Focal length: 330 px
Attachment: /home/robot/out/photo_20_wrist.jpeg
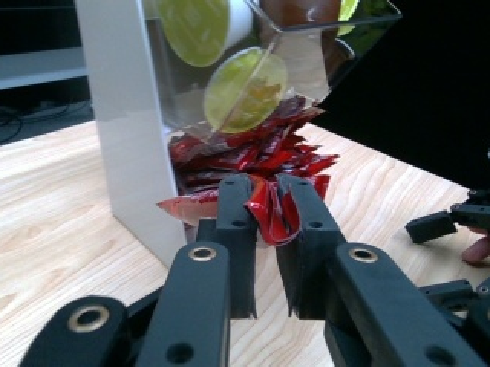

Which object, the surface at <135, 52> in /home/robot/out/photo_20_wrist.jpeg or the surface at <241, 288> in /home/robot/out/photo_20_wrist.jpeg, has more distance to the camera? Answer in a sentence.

From the camera's viewpoint, the farther of the surface at <135, 52> in /home/robot/out/photo_20_wrist.jpeg and the surface at <241, 288> in /home/robot/out/photo_20_wrist.jpeg is the surface at <135, 52> in /home/robot/out/photo_20_wrist.jpeg.

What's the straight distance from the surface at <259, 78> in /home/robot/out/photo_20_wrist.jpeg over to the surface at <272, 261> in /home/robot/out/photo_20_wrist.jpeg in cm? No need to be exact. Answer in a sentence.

distance from the surface at <259, 78> in /home/robot/out/photo_20_wrist.jpeg to the surface at <272, 261> in /home/robot/out/photo_20_wrist.jpeg is roughly 18 centimeters

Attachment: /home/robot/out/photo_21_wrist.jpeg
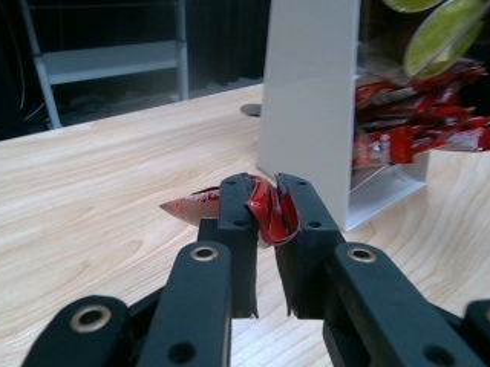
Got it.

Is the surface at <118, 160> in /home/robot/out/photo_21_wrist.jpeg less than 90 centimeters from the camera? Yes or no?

yes

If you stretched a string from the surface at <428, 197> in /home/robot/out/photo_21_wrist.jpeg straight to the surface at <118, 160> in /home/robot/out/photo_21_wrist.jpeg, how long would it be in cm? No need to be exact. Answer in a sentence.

Taking depth into account, the surface at <428, 197> in /home/robot/out/photo_21_wrist.jpeg and the surface at <118, 160> in /home/robot/out/photo_21_wrist.jpeg are 33 centimeters apart.

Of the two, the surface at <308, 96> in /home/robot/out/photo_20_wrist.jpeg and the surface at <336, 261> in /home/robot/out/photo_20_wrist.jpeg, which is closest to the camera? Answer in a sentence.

Checking the surface at <308, 96> in /home/robot/out/photo_20_wrist.jpeg against the surface at <336, 261> in /home/robot/out/photo_20_wrist.jpeg, the one with less depth is the surface at <336, 261> in /home/robot/out/photo_20_wrist.jpeg.

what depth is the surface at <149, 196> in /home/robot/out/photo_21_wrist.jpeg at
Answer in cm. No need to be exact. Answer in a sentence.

The surface at <149, 196> in /home/robot/out/photo_21_wrist.jpeg has a depth from the camera of 31 centimeters.

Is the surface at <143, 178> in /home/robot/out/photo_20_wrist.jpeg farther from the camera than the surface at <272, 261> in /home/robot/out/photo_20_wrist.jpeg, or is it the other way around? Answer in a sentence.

Between the surface at <272, 261> in /home/robot/out/photo_20_wrist.jpeg and the surface at <143, 178> in /home/robot/out/photo_20_wrist.jpeg, the one that lies farther from the camera is the surface at <272, 261> in /home/robot/out/photo_20_wrist.jpeg.

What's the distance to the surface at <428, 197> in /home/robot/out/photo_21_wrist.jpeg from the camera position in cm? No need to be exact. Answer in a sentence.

The distance from the camera to the surface at <428, 197> in /home/robot/out/photo_21_wrist.jpeg is 35 centimeters.

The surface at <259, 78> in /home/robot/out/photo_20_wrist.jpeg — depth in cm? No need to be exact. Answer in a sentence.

From the lens, the surface at <259, 78> in /home/robot/out/photo_20_wrist.jpeg is about 17 centimeters away.

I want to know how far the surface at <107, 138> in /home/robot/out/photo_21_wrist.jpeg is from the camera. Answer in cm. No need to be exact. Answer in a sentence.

The camera is separated from the surface at <107, 138> in /home/robot/out/photo_21_wrist.jpeg by 40 centimeters.

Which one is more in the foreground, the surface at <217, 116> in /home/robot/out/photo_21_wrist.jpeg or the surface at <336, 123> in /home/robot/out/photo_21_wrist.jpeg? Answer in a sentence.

The surface at <217, 116> in /home/robot/out/photo_21_wrist.jpeg and the surface at <336, 123> in /home/robot/out/photo_21_wrist.jpeg differ in depth, and the closer of them is the surface at <336, 123> in /home/robot/out/photo_21_wrist.jpeg.

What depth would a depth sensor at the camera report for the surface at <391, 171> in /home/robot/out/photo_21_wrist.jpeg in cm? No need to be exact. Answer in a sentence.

The camera is separated from the surface at <391, 171> in /home/robot/out/photo_21_wrist.jpeg by 37 centimeters.

